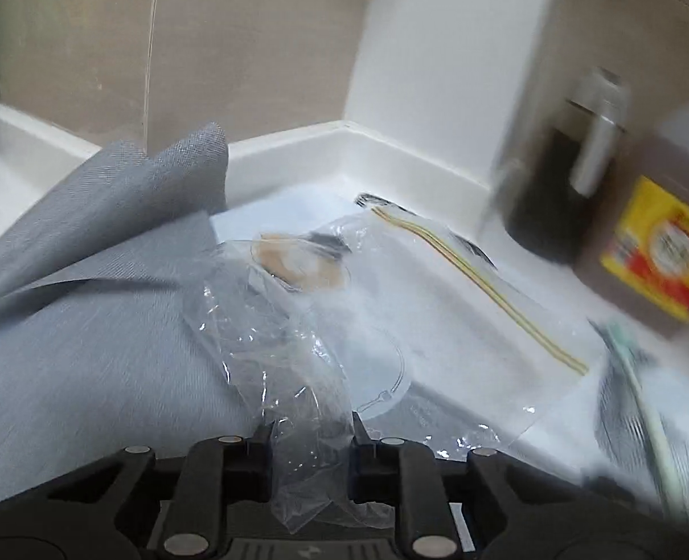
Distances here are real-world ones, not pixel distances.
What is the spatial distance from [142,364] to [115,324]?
28mm

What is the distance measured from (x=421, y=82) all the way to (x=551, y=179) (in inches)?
5.80

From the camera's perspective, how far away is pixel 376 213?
0.34 meters

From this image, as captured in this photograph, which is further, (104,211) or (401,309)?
(401,309)

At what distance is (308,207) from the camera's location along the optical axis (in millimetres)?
329

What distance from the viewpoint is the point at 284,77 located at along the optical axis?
294 mm

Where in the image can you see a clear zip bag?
(439, 326)

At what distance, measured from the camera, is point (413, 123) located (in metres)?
0.36

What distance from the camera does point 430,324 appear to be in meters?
0.24

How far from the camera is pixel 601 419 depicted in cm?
20.4

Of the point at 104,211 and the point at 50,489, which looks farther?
the point at 104,211

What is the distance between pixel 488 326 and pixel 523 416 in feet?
0.22

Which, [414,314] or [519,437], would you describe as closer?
[519,437]

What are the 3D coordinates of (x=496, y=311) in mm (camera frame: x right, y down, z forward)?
(98, 19, 263)

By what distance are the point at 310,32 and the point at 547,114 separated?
0.25 metres

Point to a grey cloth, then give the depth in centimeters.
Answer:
[41,338], 15.5 centimeters

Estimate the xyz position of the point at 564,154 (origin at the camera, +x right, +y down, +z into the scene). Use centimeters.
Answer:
(20.3, -11.9, 34.7)

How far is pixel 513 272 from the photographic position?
1.031 ft

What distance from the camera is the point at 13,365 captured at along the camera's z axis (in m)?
0.14
